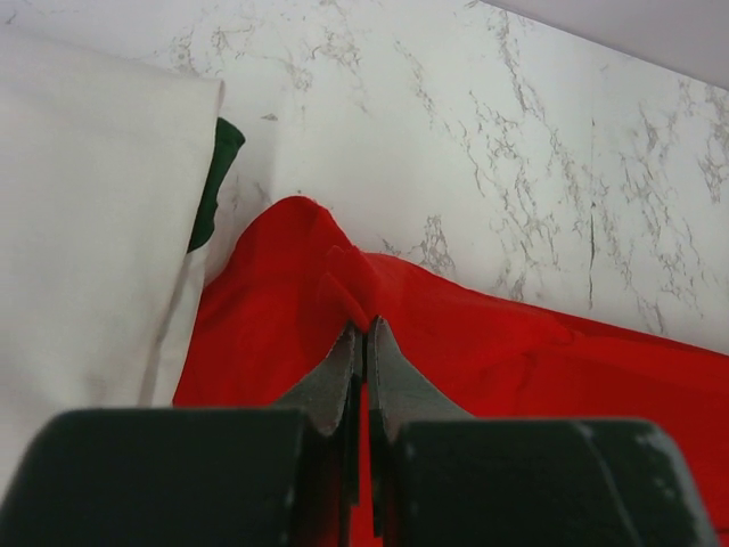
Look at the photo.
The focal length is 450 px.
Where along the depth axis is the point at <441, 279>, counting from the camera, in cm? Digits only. 32.3
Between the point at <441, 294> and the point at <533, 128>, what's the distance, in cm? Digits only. 20.2
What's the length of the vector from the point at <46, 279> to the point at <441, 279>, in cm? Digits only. 23.5
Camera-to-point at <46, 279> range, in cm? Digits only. 15.9
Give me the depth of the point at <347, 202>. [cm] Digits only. 34.5
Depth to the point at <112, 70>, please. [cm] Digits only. 18.8
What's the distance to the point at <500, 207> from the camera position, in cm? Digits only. 38.1
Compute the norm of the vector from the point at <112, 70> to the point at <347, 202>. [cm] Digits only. 18.5
